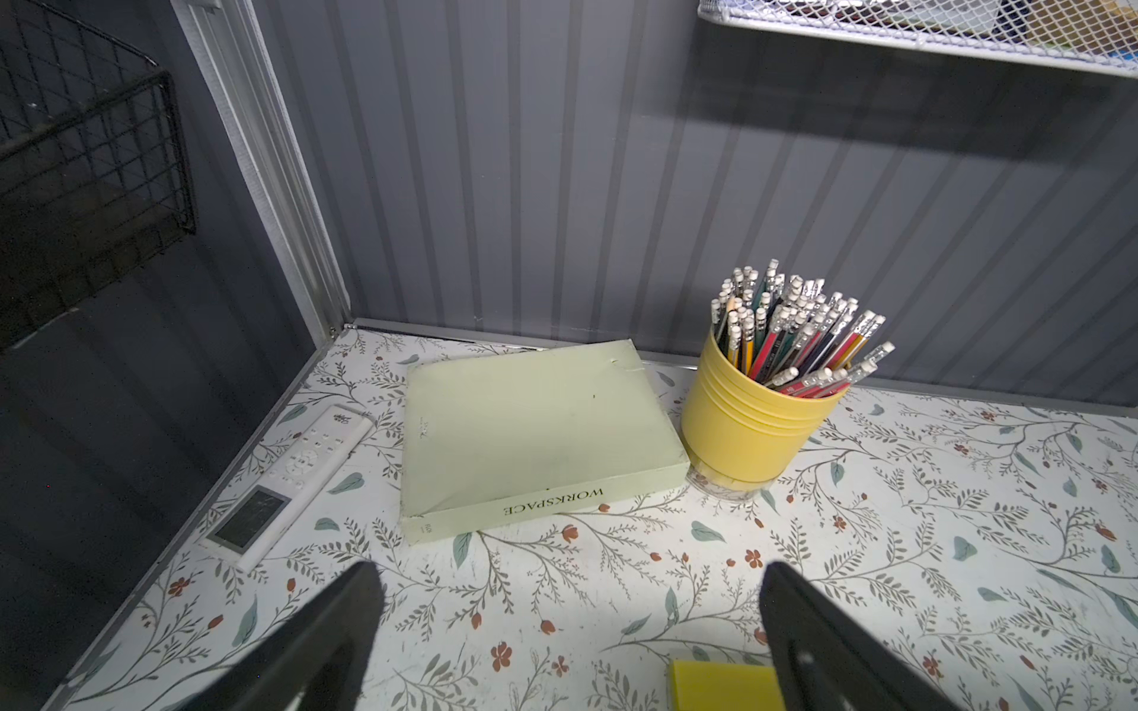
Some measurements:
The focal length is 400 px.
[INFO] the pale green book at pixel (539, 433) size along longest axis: 26 cm
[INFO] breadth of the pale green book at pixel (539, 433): 17 cm
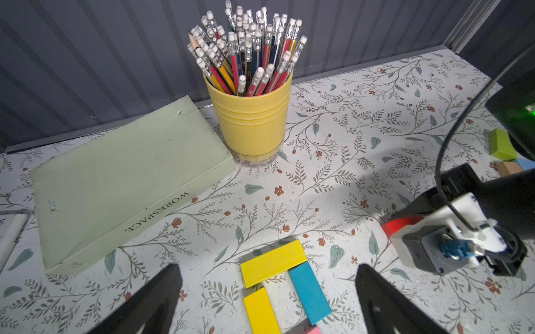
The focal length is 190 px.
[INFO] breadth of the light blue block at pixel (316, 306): 3 cm
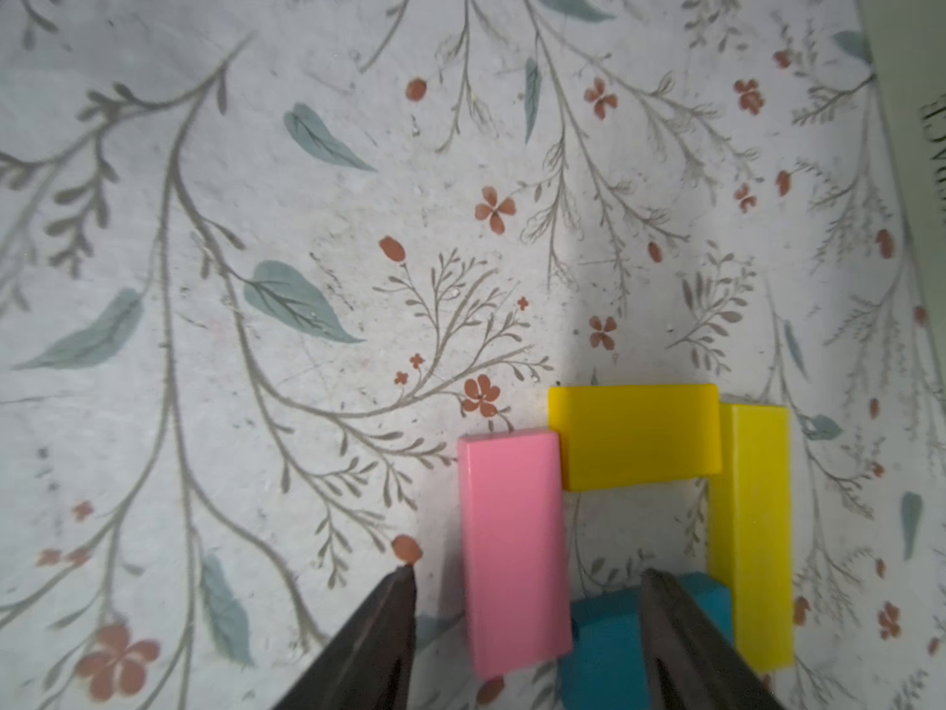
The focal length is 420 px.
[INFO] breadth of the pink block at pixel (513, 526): 3 cm
